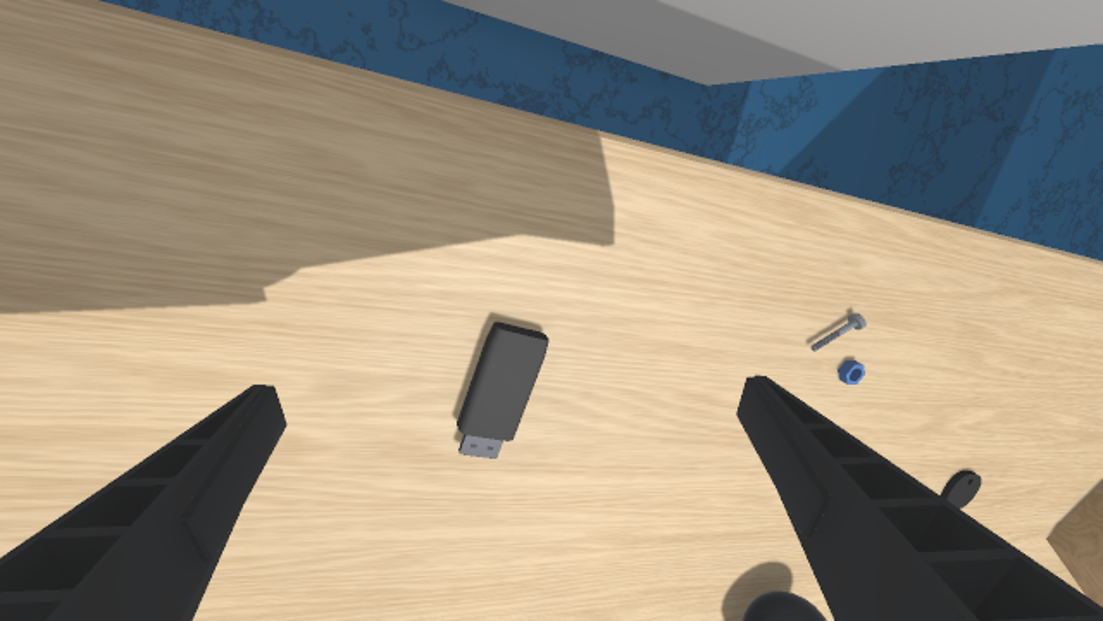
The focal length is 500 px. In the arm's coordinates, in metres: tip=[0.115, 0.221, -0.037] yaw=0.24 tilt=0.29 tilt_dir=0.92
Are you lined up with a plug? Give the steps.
Plug: at (500, 388)
Where the gripper would land: (480, 317)
Gap right in the picture ≈ 0.006 m
Gap up in the picture ≈ -0.023 m
Picture right, in the arm's axes = (cos(yaw), sin(yaw)) = (cos(0.24), sin(0.24)) = (0.971, 0.238)
Picture up, in the arm's axes = (-sin(yaw), cos(yaw)) = (-0.238, 0.971)
Move = gap right * picture right + gap up * picture up = 0.006 * (0.971, 0.238) + (-0.023) * (-0.238, 0.971) = (0.011, -0.021) m
Goal = tip + move = (0.115, 0.221) + (0.011, -0.021) = (0.126, 0.200) m
Length of the move = sqrt(0.011^2 + (-0.021)^2) = 0.024 m
Lined up (within 0.02 m)? 0.024 >= 0.02, so no
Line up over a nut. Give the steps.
Nut: at (852, 371)
Where the gripper would land: (480, 317)
Gap right in the picture ≈ 0.170 m
Gap up in the picture ≈ -0.043 m
Picture right, in the arm's axes = (cos(yaw), sin(yaw)) = (cos(0.24), sin(0.24)) = (0.971, 0.238)
Picture up, in the arm's axes = (-sin(yaw), cos(yaw)) = (-0.238, 0.971)
Move = gap right * picture right + gap up * picture up = 0.170 * (0.971, 0.238) + (-0.043) * (-0.238, 0.971) = (0.175, -0.001) m
Goal = tip + move = (0.115, 0.221) + (0.175, -0.001) = (0.290, 0.220) m
Length of the move = sqrt(0.175^2 + (-0.001)^2) = 0.175 m
Lined up before moving (within 0.02 m)? 0.175 >= 0.02, so no
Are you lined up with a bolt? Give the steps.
Bolt: at (850, 325)
Where the gripper would land: (480, 317)
Gap right in the picture ≈ 0.157 m
Gap up in the picture ≈ -0.017 m
Picture right, in the arm's axes = (cos(yaw), sin(yaw)) = (cos(0.24), sin(0.24)) = (0.971, 0.238)
Picture up, in the arm's axes = (-sin(yaw), cos(yaw)) = (-0.238, 0.971)
Move = gap right * picture right + gap up * picture up = 0.157 * (0.971, 0.238) + (-0.017) * (-0.238, 0.971) = (0.156, 0.021) m
Goal = tip + move = (0.115, 0.221) + (0.156, 0.021) = (0.271, 0.242) m
Length of the move = sqrt(0.156^2 + 0.021^2) = 0.157 m
Lined up (within 0.02 m)? 0.157 >= 0.02, so no
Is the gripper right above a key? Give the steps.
Key: at (962, 489)
Where the gripper would land: (480, 317)
Gap right in the picture ≈ 0.270 m
Gap up in the picture ≈ -0.129 m
Picture right, in the arm's axes = (cos(yaw), sin(yaw)) = (cos(0.24), sin(0.24)) = (0.971, 0.238)
Picture up, in the arm's axes = (-sin(yaw), cos(yaw)) = (-0.238, 0.971)
Move = gap right * picture right + gap up * picture up = 0.270 * (0.971, 0.238) + (-0.129) * (-0.238, 0.971) = (0.293, -0.061) m
Goal = tip + move = (0.115, 0.221) + (0.293, -0.061) = (0.408, 0.160) m
Length of the move = sqrt(0.293^2 + (-0.061)^2) = 0.299 m
Lined up (within 0.02 m)? 0.299 >= 0.02, so no
